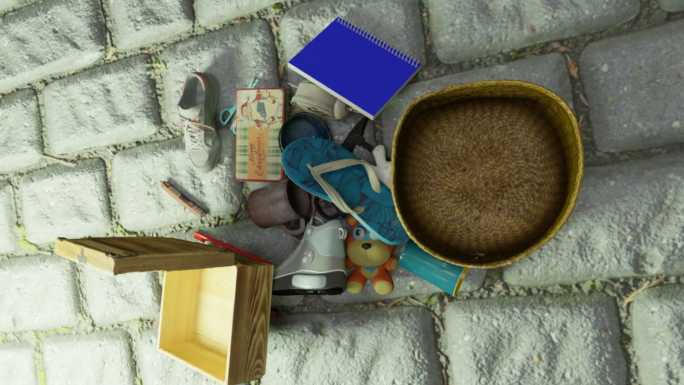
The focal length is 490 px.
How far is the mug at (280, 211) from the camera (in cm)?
104.3
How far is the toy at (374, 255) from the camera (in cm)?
98.4
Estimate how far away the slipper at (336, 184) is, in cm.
93.2
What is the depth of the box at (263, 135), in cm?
107.4
